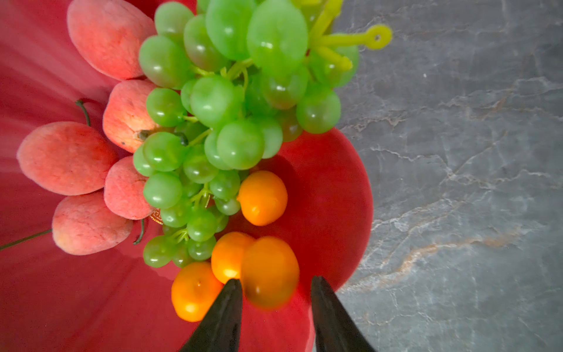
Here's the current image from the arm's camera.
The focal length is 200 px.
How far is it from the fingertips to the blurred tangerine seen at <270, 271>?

It measures 0.009 m.

